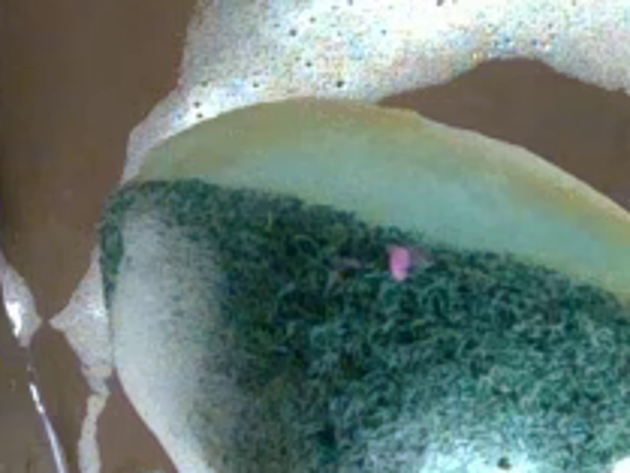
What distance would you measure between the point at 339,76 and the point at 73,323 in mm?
57

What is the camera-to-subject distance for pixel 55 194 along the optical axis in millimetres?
148

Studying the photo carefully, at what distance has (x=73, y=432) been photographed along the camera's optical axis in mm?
164

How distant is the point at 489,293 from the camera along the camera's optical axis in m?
0.073

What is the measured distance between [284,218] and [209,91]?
0.073 m

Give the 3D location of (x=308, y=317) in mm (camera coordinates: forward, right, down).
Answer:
(75, 0, 6)

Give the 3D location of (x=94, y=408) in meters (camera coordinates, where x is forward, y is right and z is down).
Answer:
(0.163, -0.036, 0.028)

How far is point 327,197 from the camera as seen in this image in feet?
0.251

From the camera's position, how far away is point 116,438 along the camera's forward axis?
16.6cm

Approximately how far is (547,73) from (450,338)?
8.9cm

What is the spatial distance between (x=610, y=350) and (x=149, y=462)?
11.0cm

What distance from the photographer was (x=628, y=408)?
3.08 inches

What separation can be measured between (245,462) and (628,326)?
3.2 cm

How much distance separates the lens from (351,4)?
0.469 feet

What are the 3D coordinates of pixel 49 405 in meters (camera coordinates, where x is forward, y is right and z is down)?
(0.162, -0.043, 0.027)

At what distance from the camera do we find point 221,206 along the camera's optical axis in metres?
0.078

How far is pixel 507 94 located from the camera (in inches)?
5.97
